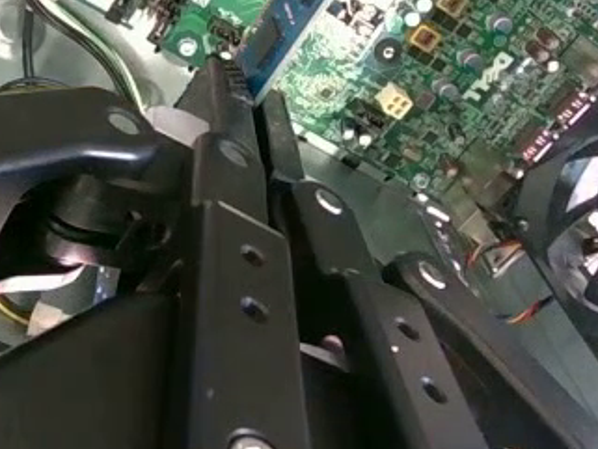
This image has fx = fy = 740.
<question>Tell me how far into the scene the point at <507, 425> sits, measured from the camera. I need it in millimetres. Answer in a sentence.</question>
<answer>That's 113 millimeters.</answer>
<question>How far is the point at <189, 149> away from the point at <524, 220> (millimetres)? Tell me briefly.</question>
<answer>roughly 207 millimeters</answer>
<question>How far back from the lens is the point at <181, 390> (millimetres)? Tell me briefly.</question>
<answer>Close to 73 millimeters.</answer>
